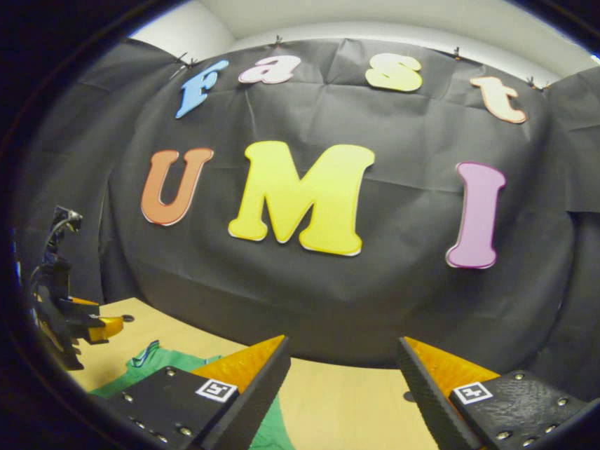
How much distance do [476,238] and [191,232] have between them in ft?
2.54

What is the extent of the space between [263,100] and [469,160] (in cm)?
67.2

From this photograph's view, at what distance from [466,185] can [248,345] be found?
783 mm

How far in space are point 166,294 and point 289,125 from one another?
70.4cm

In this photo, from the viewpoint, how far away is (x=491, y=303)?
397 mm

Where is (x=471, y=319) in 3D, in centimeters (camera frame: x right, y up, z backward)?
(43.6, -27.9, -41.1)

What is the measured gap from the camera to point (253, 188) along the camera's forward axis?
59.1 cm

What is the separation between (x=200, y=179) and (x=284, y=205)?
298 mm

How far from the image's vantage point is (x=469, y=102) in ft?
1.65

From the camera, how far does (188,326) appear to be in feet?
1.92

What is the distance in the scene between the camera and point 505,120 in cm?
43.9

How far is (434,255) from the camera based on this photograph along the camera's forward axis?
454 millimetres

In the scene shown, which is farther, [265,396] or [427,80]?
[427,80]

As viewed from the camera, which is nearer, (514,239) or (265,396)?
(265,396)

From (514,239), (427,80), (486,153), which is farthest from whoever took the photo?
(427,80)

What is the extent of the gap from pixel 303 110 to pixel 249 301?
0.64 meters

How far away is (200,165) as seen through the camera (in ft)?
2.10

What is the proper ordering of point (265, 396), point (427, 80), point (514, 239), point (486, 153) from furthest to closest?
point (427, 80) > point (486, 153) > point (514, 239) > point (265, 396)

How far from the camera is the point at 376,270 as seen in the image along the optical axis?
1.600ft

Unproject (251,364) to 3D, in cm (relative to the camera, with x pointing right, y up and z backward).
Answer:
(-3.1, -8.3, -9.8)

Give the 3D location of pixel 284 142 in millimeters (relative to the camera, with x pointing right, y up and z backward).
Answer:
(-53, 262, -598)

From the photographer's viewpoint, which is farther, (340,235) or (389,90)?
(389,90)

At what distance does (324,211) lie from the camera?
1.764ft
